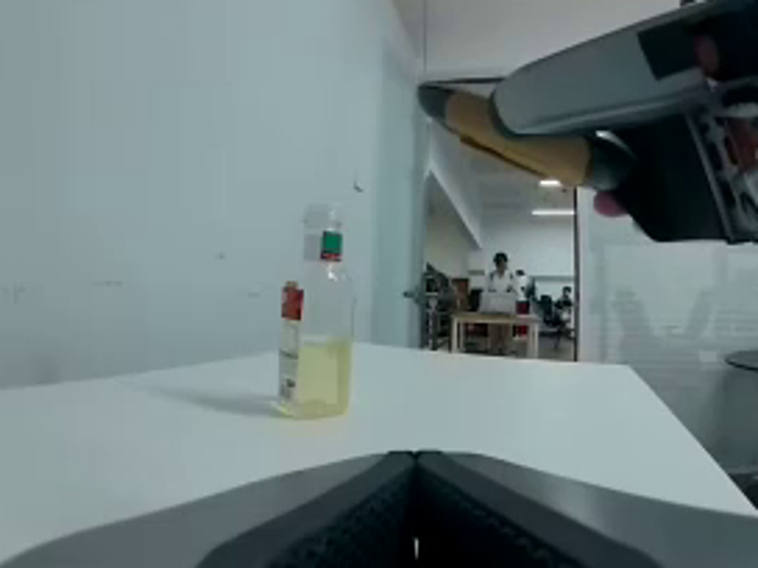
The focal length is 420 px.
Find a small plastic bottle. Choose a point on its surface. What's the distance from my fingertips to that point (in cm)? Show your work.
Where the fingertips would meet: at (442, 449), depth ≈ 11.0 cm
Small plastic bottle: at (313, 304), depth ≈ 37.7 cm
Ahead = object depth - fingertip depth = 37.7 - 11.0 = 26.7 cm
Right of the fingertips ≈ -10.0 cm
Down from the fingertips ≈ -0.8 cm
Straight-line distance = √(ahead² + right² + down²) = √(26.7² + (-10.0)² + (-0.8)²) = 28.5 cm
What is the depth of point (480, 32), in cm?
230.6
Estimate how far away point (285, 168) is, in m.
1.05
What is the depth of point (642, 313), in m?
2.09
